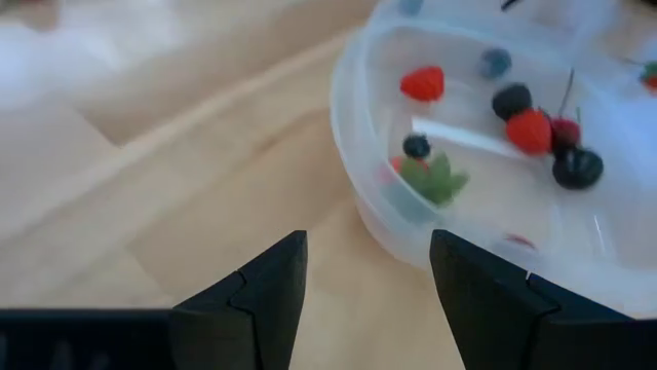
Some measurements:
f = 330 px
How much depth separates point <290, 302> from point <374, 269> (m)? Just the number.
0.070
Looking at this photo, would you say point <109, 73> is nearer to the camera than point <225, 267>?
No.
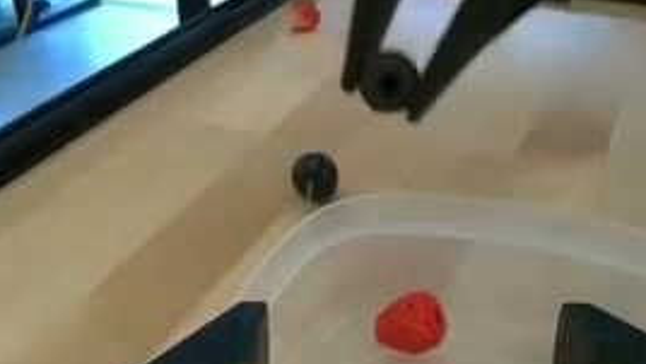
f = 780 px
How much depth separates point <114, 353> from point <121, 78> (m)? Just the number.
0.192
Looking at this photo, would you say point <295, 324> is nearer to the camera than point <594, 331>?
No.
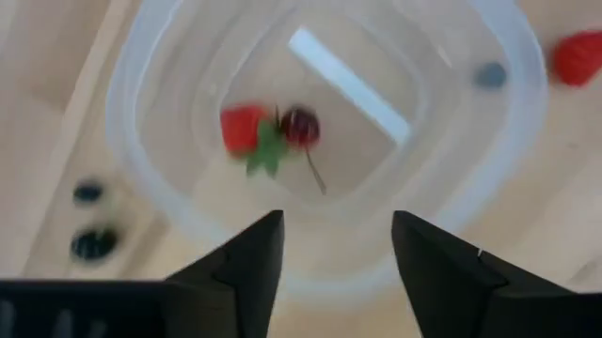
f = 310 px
Looking at this photo, would you say point <467, 249> is nearer to the camera than point <376, 209>?
Yes.
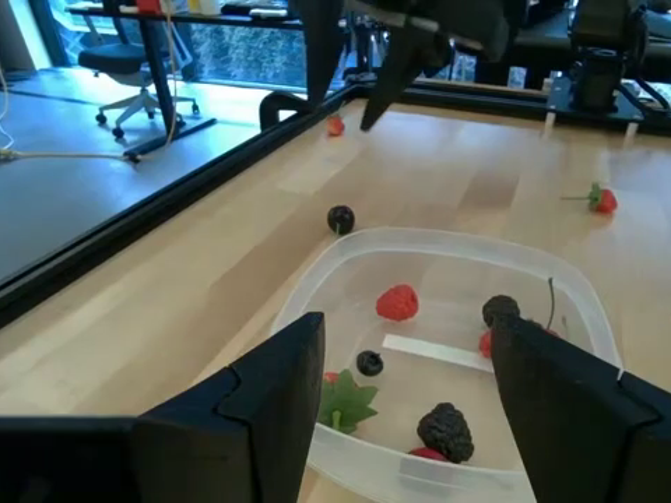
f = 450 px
Looking at this photo, would you say point <524, 358> is nearer to the camera than point <52, 25>?
Yes.
